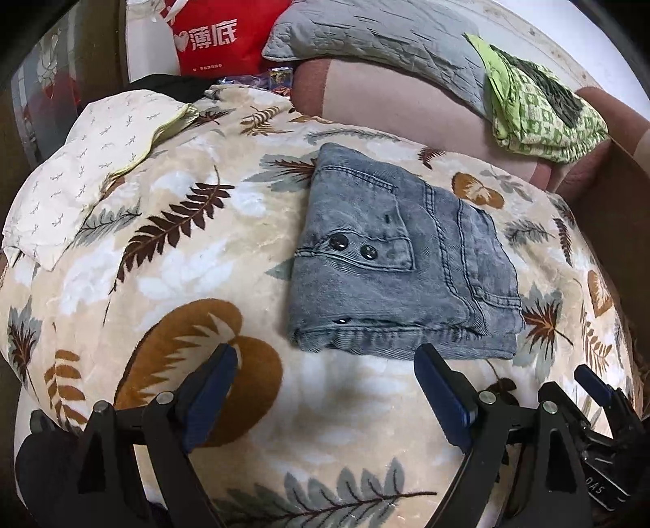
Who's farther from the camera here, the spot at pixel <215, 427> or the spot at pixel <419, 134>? spot at pixel <419, 134>
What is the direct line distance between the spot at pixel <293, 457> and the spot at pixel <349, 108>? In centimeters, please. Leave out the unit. 64.7
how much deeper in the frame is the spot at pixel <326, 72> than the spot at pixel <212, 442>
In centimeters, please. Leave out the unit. 32.3
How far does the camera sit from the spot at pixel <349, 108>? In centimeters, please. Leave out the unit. 49.8
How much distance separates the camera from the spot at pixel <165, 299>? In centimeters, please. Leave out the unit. 18.3
